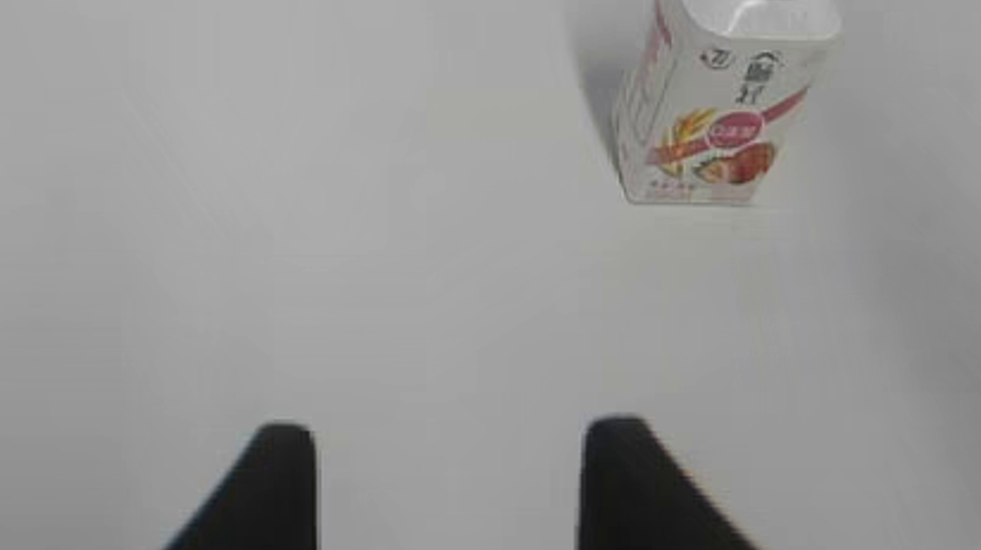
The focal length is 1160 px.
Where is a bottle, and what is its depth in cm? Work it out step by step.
Location: (729, 70)
Opposite edges: (648, 27), (812, 84)
Span in the image = √((812 − 648)² + (84 − 27)²) = 174 px
Actual span ≈ 5.2 cm
Depth = focal length × actual span ÷ span in the image = 1160 × 5.2 ÷ 174 = 34.7 cm
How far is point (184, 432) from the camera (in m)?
0.32
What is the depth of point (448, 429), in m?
0.33
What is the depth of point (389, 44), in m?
0.44
